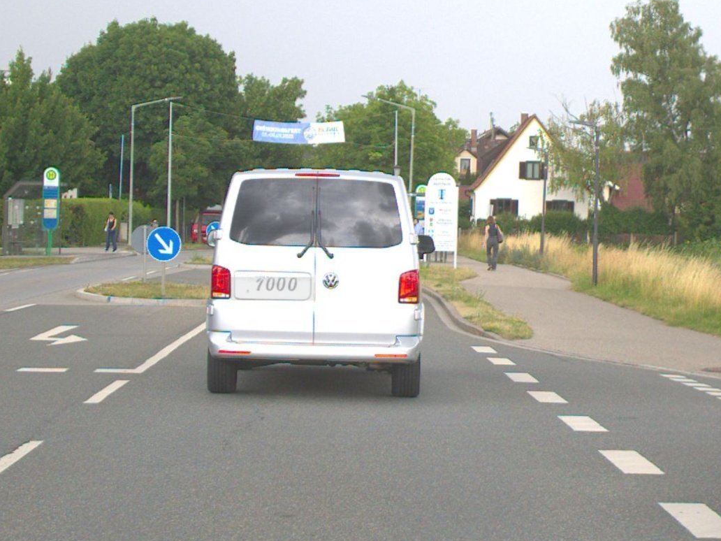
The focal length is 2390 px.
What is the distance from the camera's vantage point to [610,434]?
17.3 m

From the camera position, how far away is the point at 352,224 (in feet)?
65.2

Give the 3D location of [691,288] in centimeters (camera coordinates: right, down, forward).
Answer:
(679, 36, 4911)

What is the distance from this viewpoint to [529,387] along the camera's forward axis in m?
22.3

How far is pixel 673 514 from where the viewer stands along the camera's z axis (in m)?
12.6

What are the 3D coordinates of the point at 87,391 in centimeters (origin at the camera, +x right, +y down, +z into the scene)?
(-234, 103, 2052)

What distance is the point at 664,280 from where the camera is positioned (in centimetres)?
5041

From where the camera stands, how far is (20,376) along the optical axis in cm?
2212

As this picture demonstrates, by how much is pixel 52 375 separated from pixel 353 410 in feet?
14.4

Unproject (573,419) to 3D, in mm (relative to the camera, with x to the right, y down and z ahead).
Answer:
(1657, 1150, 18588)

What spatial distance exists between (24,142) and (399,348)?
58.7m

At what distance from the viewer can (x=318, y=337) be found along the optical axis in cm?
1989

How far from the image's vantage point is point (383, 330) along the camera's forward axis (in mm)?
19866

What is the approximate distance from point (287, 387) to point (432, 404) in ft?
5.78

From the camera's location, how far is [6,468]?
46.8 ft
